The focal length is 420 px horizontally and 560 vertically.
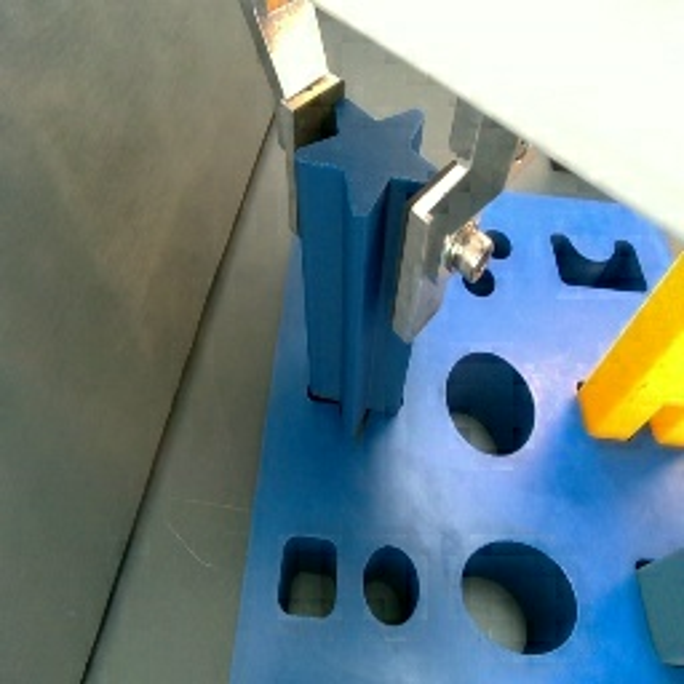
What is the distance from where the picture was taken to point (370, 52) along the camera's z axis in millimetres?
438

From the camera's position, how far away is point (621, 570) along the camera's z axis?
0.558ft

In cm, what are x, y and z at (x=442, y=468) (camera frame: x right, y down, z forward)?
(4.9, 4.2, 18.8)

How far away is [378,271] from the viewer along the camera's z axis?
0.450ft

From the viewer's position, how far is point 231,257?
308 mm

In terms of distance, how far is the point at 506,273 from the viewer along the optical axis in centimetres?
24.0

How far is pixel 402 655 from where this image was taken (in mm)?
156

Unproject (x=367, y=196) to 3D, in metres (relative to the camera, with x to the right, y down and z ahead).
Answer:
(0.009, -0.032, 0.119)

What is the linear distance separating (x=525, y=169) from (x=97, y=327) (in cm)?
34.0

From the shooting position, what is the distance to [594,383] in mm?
195

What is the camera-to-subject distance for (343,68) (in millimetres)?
423

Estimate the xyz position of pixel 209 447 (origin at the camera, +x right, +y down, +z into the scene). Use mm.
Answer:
(-73, 45, 244)

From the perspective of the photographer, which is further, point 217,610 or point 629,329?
point 217,610

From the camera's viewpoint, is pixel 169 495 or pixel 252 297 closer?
pixel 169 495

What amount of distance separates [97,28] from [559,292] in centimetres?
30.0

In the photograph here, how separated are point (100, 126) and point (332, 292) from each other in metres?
0.186

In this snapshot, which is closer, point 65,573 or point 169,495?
point 65,573

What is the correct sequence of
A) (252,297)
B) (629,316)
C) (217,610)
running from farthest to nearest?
(252,297) > (629,316) > (217,610)

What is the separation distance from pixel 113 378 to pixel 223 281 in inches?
3.81

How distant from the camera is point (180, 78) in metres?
0.298

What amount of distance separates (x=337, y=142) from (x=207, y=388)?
6.57 inches

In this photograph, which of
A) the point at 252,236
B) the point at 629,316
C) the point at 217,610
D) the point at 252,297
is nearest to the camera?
the point at 217,610

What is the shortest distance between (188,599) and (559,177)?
0.367 metres
